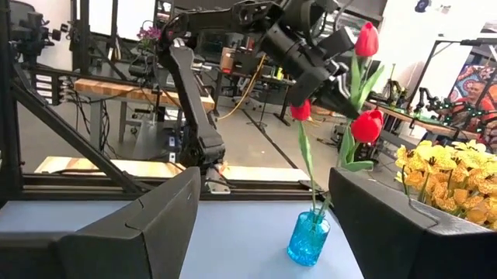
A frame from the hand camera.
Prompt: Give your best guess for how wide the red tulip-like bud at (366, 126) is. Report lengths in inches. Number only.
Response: 1.4

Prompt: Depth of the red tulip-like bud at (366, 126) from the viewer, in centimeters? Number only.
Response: 31.8

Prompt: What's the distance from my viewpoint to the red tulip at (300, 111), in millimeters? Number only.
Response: 366

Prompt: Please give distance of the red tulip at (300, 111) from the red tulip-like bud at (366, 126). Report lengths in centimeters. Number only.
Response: 9.1

